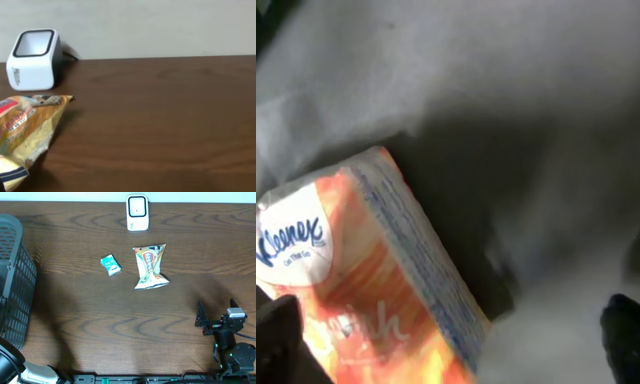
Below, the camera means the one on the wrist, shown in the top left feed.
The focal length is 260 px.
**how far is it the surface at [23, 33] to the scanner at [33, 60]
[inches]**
4 inches

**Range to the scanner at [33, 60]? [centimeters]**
Around 49 centimeters.

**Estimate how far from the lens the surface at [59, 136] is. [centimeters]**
About 39 centimeters from the camera.

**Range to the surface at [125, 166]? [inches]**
Somewhere near 13 inches.

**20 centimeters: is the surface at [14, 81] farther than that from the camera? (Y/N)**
Y

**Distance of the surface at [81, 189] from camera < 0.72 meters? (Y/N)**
Y

